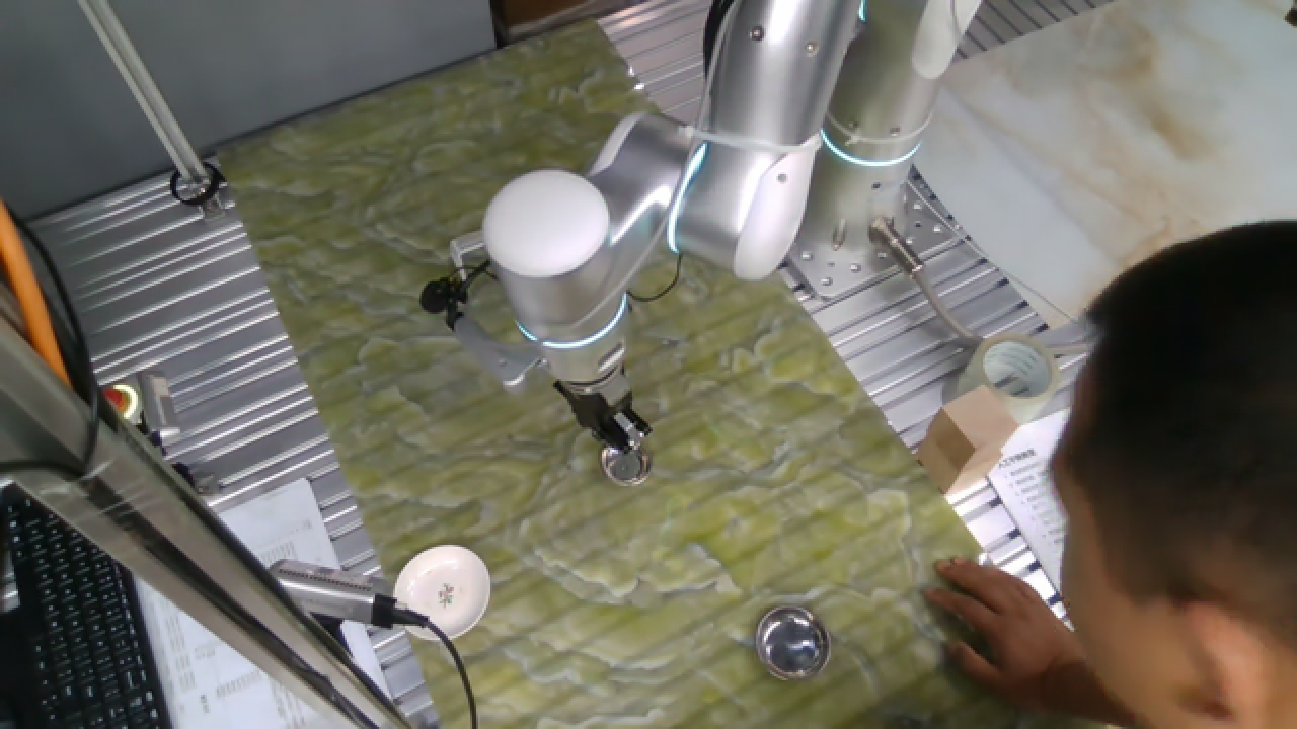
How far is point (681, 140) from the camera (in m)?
0.744
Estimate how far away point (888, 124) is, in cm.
106.0
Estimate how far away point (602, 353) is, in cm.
81.8
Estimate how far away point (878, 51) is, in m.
0.991
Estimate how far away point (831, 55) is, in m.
0.669
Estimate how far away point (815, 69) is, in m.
0.667
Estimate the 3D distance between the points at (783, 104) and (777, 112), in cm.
0.7
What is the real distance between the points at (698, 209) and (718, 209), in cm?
1.7
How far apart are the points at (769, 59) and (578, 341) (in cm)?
27.3
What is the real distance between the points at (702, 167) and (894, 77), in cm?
39.0
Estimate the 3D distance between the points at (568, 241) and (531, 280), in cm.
4.9
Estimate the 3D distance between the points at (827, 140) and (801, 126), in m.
0.463
